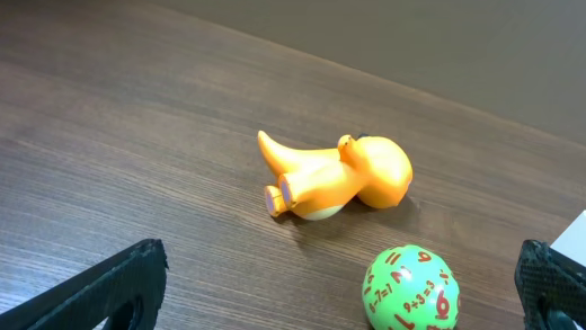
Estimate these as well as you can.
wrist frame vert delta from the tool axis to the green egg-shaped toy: 12 centimeters down.
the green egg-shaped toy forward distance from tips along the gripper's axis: 9 centimeters.
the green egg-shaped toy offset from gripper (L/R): 4 centimeters to the right.
